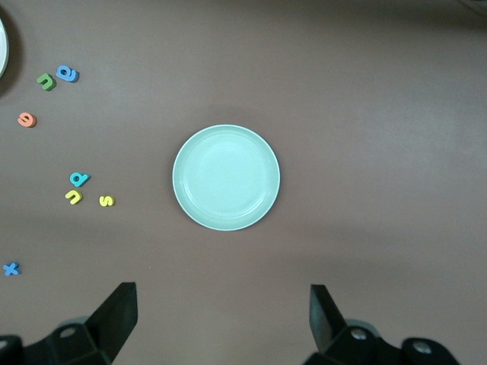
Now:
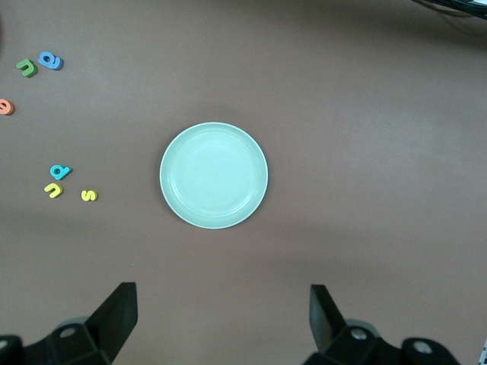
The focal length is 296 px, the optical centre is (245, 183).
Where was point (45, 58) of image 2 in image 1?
[62, 71]
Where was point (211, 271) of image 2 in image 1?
[226, 273]
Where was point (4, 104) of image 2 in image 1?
[27, 117]
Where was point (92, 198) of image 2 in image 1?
[109, 203]
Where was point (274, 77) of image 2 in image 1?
[282, 77]
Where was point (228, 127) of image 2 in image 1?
[238, 129]
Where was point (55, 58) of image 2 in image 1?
[71, 71]
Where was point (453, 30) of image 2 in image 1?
[473, 15]
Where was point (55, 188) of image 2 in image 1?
[75, 194]
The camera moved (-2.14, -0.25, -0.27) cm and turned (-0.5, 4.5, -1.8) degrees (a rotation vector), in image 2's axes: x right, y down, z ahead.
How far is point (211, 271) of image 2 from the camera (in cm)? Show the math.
Match in image 1: (226, 273)
Lens distortion: small
With the camera's turn undone = (226, 273) rotated by (0.5, -4.5, 1.8) degrees = (200, 270)
Disparity in x = 200 - 211 = -11 px
Pixels from centre = 200 - 245 = -45 px
Depth = (focal length · move right - pixels from centre · move ahead) / disparity = (296 · (-2.14) - (-45) · (-0.27)) / (-11) = (-633.44 - 12.15) / (-11) = -645.59 / (-11) = 58.7 cm
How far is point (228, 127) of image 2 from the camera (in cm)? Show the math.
Match in image 1: (238, 129)
Lens distortion: small
With the camera's turn undone = (238, 129) rotated by (0.5, -4.5, 1.8) degrees = (216, 126)
Disparity in x = 216 - 228 = -12 px
Pixels from centre = 216 - 245 = -29 px
Depth = (focal length · move right - pixels from centre · move ahead) / disparity = (296 · (-2.14) - (-29) · (-0.27)) / (-12) = (-633.44 - 7.83) / (-12) = -641.27 / (-12) = 53.4 cm
